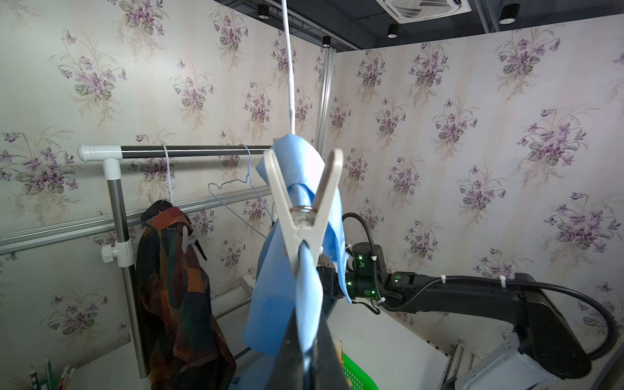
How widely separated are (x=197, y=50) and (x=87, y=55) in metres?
0.249

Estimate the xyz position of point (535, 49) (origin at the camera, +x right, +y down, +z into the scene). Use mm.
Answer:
(585, -343, 562)

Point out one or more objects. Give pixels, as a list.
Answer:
- white clothespin [304, 216]

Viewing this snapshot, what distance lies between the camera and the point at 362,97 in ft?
2.969

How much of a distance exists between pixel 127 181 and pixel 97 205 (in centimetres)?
8.3

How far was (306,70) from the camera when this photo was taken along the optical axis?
36.21 inches

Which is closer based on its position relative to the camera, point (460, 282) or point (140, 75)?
point (460, 282)

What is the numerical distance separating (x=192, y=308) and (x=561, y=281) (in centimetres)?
89.9

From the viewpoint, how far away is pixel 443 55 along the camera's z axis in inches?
27.53

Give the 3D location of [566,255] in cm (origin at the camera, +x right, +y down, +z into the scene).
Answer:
(67.8, 15.7, 57.5)

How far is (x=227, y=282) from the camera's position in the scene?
0.902 m

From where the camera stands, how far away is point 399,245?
2.903 ft

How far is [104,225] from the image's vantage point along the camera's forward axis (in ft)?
1.796

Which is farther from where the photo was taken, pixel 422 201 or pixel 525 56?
pixel 422 201

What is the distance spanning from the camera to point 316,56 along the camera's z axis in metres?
0.931

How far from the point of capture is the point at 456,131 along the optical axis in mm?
702

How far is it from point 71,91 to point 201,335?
1.771ft
